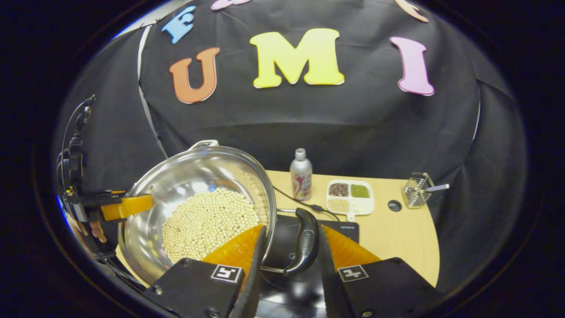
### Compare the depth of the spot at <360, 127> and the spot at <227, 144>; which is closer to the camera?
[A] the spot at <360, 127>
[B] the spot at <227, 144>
[A]

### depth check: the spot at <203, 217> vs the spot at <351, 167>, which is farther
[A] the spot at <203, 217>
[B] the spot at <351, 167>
[B]

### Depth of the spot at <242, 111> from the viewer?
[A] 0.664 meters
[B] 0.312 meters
[A]

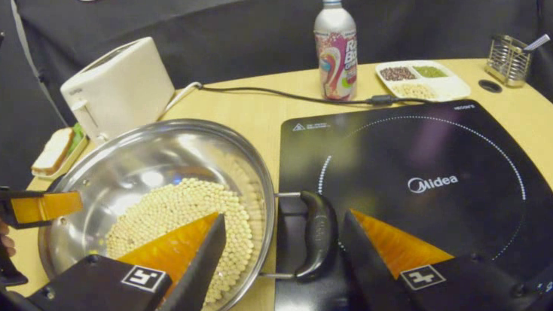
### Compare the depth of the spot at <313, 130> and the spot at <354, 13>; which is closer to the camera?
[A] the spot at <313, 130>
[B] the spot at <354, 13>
[A]

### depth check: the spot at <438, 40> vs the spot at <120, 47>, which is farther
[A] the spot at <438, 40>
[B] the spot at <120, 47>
[A]

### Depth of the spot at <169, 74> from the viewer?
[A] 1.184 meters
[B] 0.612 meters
[B]

